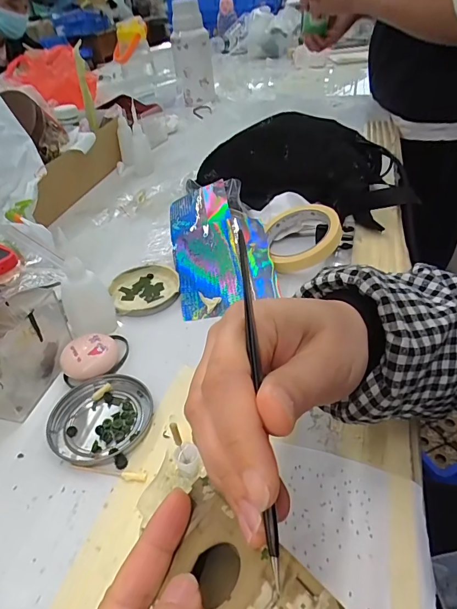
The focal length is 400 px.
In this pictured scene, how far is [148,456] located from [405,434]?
18.6cm

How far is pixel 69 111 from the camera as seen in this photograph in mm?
750

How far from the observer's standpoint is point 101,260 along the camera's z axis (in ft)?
1.744

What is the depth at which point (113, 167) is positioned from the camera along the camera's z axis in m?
0.762

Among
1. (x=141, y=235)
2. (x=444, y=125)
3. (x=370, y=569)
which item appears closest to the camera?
(x=370, y=569)

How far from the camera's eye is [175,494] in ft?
0.585

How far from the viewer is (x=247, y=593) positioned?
0.138 meters

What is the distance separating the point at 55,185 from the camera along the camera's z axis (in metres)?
0.659

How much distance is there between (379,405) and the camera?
0.231 meters

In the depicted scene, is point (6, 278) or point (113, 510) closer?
point (113, 510)

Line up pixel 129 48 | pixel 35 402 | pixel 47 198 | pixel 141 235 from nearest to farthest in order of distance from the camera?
1. pixel 35 402
2. pixel 141 235
3. pixel 47 198
4. pixel 129 48

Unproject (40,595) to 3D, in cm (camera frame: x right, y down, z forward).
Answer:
(-10.8, 16.7, 23.2)

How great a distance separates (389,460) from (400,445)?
0.015 m

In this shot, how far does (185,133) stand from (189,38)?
0.220 meters

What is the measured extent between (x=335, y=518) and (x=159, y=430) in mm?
138

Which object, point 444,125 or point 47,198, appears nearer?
point 47,198

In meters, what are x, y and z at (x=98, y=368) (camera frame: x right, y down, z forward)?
(-0.112, 0.056, 0.349)

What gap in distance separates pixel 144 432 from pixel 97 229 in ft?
1.178

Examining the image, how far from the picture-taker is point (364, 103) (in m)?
0.977

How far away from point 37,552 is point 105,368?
0.464 ft

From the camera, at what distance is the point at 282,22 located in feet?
5.771

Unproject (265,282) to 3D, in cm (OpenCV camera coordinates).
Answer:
(3.8, -2.3, 42.6)

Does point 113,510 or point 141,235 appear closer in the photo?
point 113,510
